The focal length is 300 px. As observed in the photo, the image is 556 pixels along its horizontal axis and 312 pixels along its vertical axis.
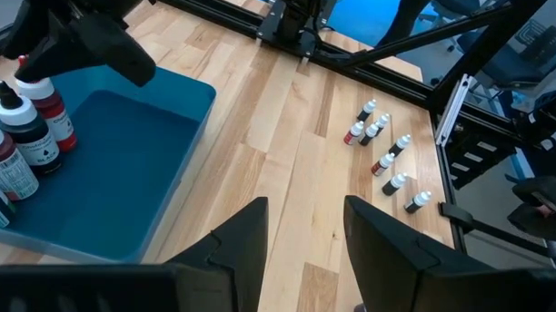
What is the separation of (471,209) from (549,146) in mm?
933

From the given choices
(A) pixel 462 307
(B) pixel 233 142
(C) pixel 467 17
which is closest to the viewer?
(A) pixel 462 307

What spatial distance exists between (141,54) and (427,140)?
21.61 inches

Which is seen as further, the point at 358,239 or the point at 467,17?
the point at 467,17

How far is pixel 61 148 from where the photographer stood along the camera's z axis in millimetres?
344

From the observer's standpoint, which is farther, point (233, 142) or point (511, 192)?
point (511, 192)

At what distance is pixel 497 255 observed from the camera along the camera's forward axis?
5.331ft

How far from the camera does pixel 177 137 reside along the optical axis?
42.1 centimetres

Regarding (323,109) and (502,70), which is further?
(502,70)

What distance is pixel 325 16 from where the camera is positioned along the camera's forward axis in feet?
1.975

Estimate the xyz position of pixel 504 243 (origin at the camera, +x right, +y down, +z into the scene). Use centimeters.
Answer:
(134.1, 51.8, 169.8)

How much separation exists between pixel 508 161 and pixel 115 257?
2772 mm

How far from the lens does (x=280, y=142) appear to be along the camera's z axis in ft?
1.550

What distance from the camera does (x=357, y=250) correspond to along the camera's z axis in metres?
0.089

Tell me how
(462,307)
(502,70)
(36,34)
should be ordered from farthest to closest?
(502,70) > (36,34) > (462,307)

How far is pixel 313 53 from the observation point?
639mm

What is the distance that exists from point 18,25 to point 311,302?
40.3 centimetres

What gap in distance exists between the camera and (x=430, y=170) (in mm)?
540

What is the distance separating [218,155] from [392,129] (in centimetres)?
35.5

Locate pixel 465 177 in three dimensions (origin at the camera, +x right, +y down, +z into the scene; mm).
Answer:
(501, 57, 773)

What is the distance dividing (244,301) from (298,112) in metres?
0.478

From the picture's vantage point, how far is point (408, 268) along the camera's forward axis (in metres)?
0.060

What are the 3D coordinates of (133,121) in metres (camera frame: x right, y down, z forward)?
(-0.204, -0.048, 0.415)
